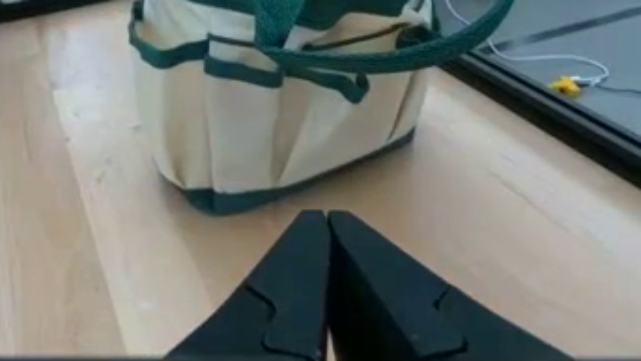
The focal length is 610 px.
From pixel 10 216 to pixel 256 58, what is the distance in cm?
19.1

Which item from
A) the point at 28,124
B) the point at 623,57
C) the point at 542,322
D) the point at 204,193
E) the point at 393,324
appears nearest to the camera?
the point at 393,324

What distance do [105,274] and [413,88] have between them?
20.8 centimetres

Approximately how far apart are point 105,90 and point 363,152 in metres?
0.25

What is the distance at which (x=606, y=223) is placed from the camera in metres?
0.35

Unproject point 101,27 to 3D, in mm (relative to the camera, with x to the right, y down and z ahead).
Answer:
(-234, -163, 612)

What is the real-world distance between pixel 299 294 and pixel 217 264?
0.26 meters

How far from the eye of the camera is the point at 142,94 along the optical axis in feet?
1.10

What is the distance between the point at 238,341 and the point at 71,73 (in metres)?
0.52

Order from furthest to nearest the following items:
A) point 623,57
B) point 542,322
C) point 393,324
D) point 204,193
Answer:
point 623,57 → point 204,193 → point 542,322 → point 393,324

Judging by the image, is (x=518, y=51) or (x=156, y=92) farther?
(x=518, y=51)

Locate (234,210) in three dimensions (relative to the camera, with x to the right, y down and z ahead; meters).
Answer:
(-0.052, 0.017, 0.357)

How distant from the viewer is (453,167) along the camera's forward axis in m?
0.40

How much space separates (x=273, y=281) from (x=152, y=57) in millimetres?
250

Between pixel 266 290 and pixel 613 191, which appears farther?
pixel 613 191

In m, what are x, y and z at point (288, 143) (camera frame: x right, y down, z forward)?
(-0.019, -0.022, 0.342)

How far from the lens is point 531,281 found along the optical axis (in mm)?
314

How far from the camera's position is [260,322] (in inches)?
2.57

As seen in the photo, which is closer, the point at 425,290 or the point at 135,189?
the point at 425,290

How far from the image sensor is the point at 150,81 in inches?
12.46

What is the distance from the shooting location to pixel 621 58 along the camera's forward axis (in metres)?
2.40

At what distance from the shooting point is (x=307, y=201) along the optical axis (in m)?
0.37

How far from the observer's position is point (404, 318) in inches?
2.67
